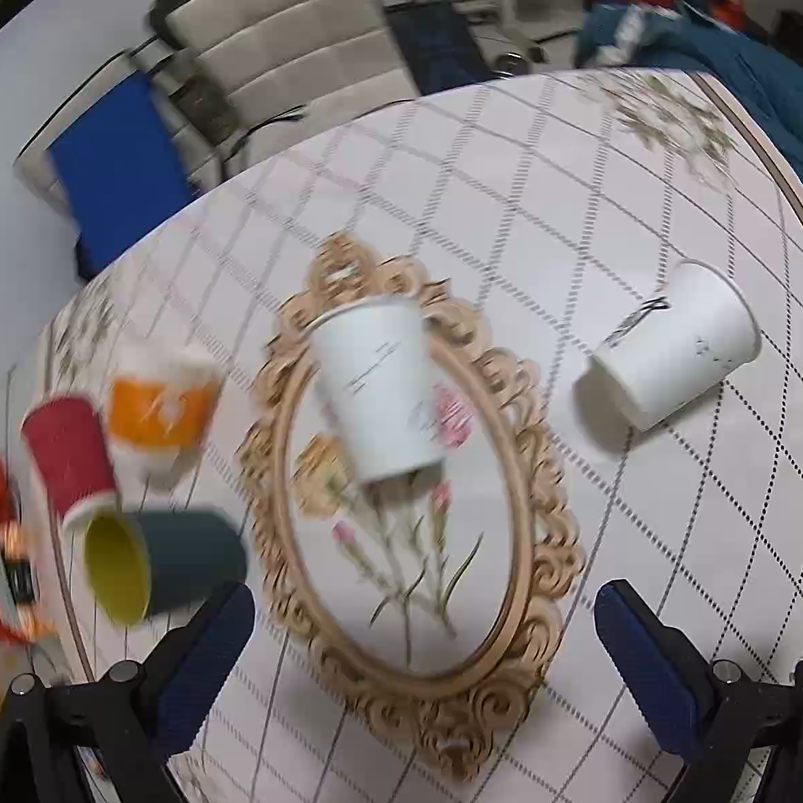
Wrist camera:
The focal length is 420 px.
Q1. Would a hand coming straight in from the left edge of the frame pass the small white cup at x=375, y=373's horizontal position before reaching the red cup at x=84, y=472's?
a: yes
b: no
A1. b

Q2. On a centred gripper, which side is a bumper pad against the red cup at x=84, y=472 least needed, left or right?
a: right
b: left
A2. a

